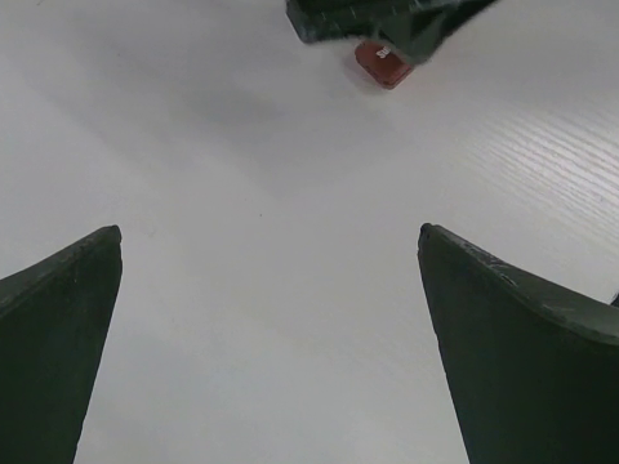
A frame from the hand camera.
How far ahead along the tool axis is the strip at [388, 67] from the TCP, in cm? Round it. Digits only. 21
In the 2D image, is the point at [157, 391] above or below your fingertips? below
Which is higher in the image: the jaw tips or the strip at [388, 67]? the strip at [388, 67]
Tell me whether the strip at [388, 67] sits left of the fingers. no
